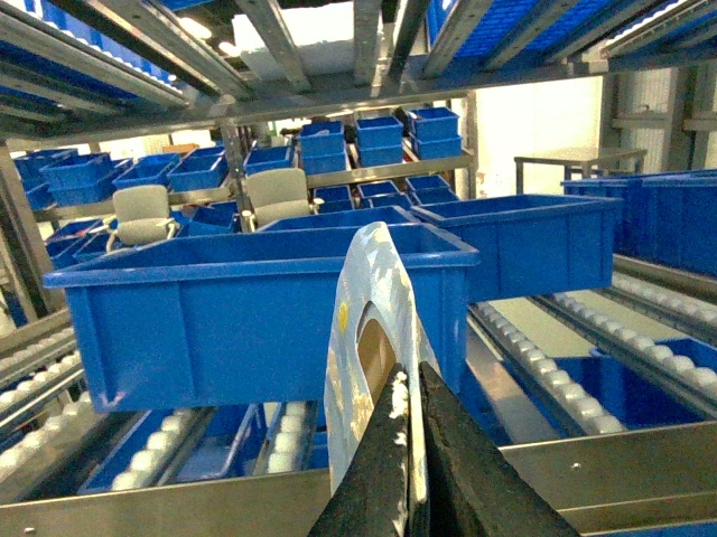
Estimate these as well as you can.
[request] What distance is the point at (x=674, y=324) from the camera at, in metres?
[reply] Maybe 0.756 metres.
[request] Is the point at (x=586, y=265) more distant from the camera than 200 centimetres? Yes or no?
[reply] no
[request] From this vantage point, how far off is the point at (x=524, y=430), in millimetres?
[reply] Somewhere near 508 millimetres.
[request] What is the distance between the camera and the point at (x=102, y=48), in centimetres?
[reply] Maybe 74.1 centimetres.
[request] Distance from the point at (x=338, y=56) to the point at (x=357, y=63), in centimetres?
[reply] Around 4.3 centimetres.
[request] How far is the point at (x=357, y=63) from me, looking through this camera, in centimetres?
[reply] I'd say 94.0 centimetres.
